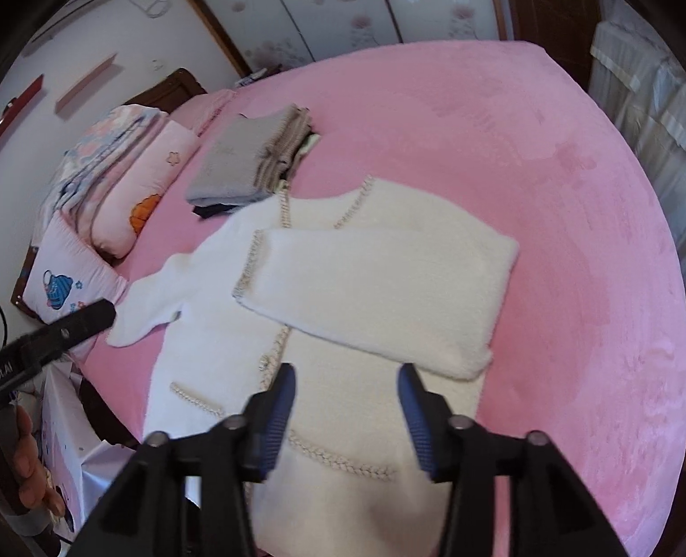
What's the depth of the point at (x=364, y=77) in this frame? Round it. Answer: That's 78 centimeters.
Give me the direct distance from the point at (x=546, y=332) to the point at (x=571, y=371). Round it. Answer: Just about 6 centimeters.
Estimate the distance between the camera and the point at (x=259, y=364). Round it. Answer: That's 36 centimeters.
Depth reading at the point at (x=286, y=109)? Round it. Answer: Its depth is about 58 centimeters.
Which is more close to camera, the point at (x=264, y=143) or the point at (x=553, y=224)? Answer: The point at (x=553, y=224) sits closer.
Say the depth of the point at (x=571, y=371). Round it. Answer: The depth is 21 centimeters.
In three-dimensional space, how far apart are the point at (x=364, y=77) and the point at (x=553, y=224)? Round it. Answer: Just about 83 centimeters.
